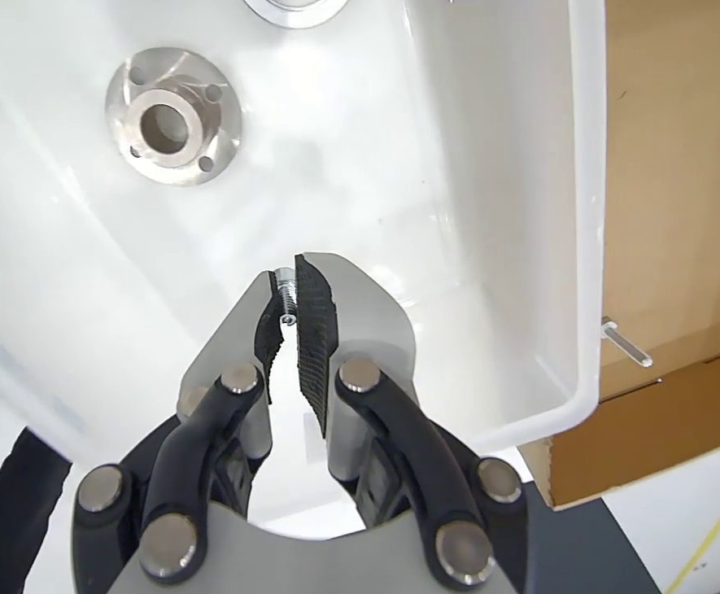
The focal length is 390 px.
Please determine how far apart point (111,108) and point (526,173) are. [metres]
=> 0.162 m
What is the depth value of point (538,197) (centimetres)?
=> 13.0 cm
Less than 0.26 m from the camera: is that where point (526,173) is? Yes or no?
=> yes
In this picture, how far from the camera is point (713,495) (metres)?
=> 2.391 m
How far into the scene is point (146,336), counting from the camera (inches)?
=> 8.9 in
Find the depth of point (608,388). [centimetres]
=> 33.0 cm
